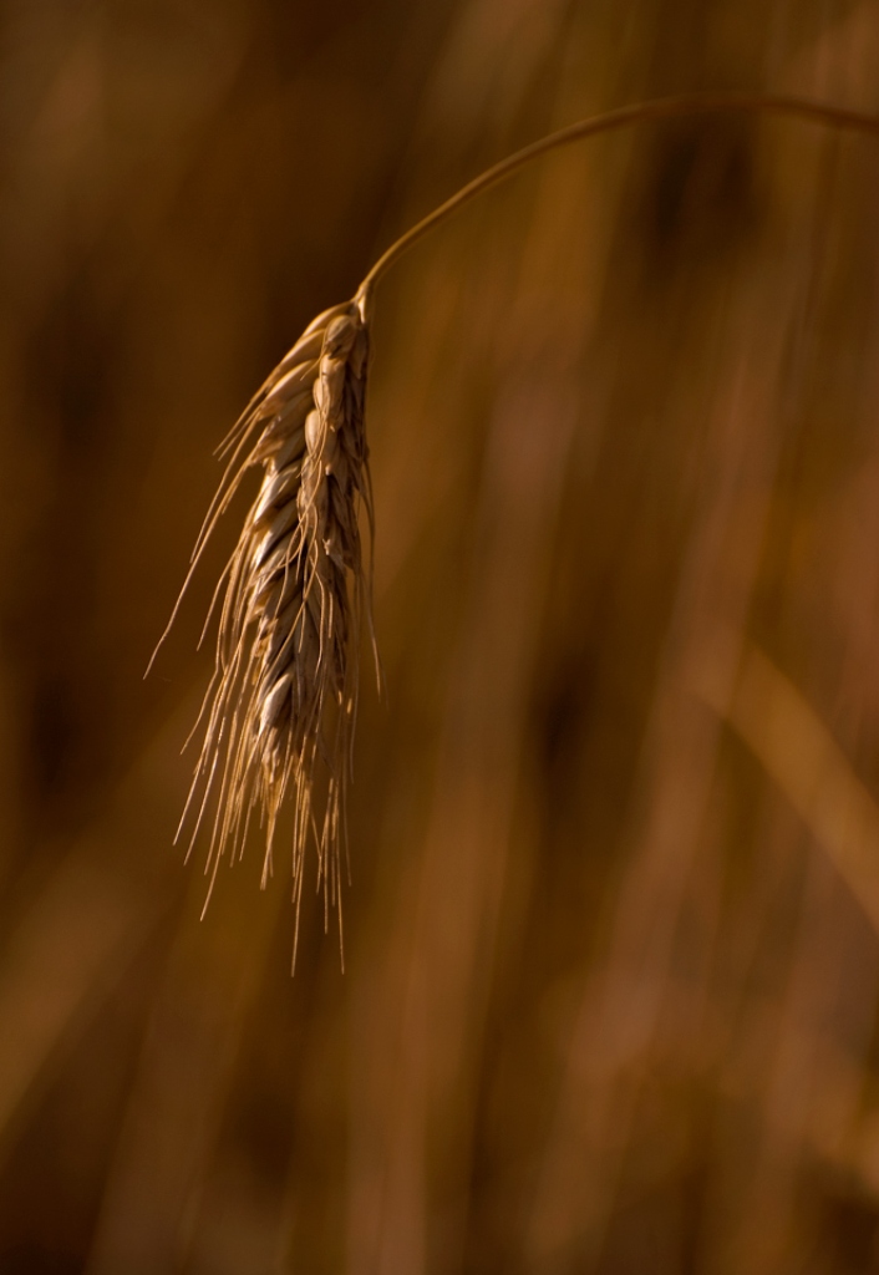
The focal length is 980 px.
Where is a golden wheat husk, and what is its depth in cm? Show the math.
Position in the image: (319, 552)
Endpoints: (211, 870), (606, 112)
Apparent size = √((606 − 211)² + (870 − 112)²) = 855 px
True size ≈ 14.0 cm
Depth = focal length × true size ÷ apparent size = 980 × 14.0 ÷ 855 = 16.0 cm
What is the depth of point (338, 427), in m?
0.150
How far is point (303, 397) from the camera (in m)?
0.161
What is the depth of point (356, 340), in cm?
14.8
